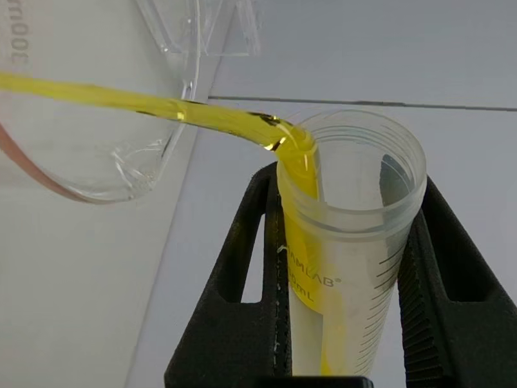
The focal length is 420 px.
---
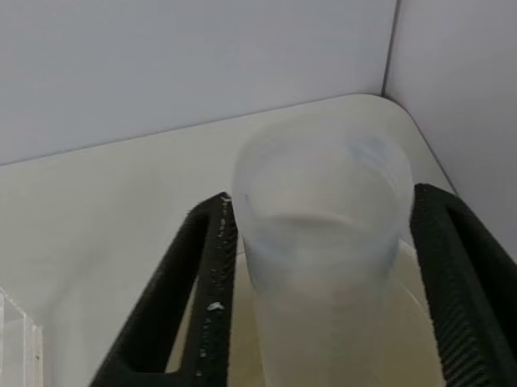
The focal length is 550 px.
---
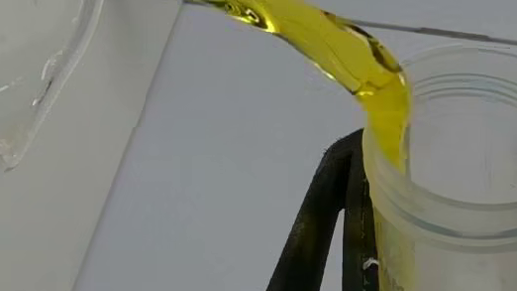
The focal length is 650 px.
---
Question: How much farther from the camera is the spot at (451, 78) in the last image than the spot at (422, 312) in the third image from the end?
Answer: 7.2 cm

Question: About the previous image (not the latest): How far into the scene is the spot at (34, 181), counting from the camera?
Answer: 28.2 cm

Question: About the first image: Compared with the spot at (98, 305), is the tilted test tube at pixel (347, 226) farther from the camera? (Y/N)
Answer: N

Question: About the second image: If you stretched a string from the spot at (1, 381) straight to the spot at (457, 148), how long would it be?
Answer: 21.5 cm

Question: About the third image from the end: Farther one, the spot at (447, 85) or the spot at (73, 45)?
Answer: the spot at (447, 85)

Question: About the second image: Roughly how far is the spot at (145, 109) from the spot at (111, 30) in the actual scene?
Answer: 4.7 cm

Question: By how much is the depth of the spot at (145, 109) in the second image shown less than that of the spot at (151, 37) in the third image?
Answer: 12.3 cm

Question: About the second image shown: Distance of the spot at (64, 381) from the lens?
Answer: 21.5 cm

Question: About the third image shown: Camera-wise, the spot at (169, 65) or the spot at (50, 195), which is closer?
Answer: the spot at (50, 195)

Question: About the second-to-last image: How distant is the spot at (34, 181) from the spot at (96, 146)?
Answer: 3.6 cm

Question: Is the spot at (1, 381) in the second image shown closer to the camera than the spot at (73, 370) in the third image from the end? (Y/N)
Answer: Y

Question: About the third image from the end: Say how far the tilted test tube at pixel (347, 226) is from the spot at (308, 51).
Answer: 38.5 cm

